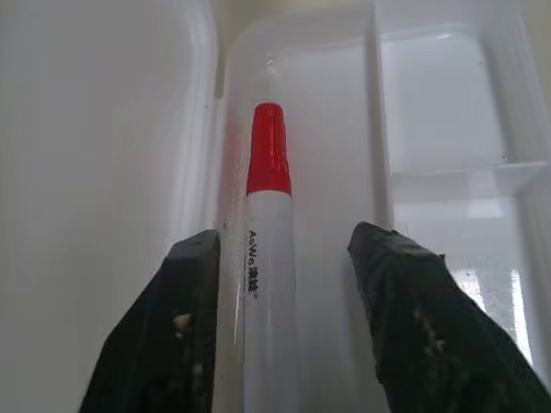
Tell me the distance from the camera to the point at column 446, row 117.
About 0.128 m.
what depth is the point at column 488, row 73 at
About 0.130 m.
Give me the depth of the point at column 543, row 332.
About 0.099 m.
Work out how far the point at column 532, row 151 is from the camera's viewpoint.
About 0.112 m.
